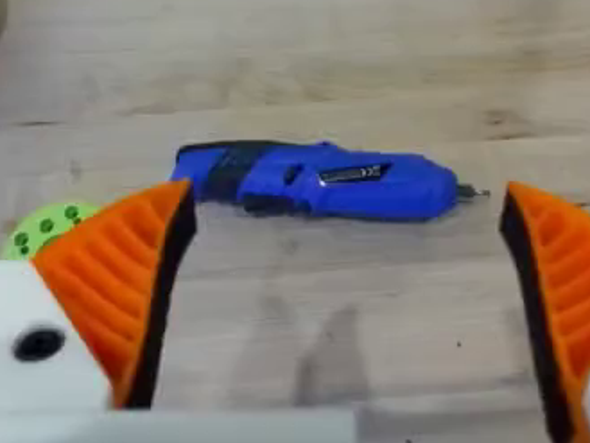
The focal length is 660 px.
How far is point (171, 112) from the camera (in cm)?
53.0
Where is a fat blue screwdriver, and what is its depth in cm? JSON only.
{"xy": [269, 176], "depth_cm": 45.6}
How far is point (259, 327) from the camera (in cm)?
46.3
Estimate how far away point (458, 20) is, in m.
0.557
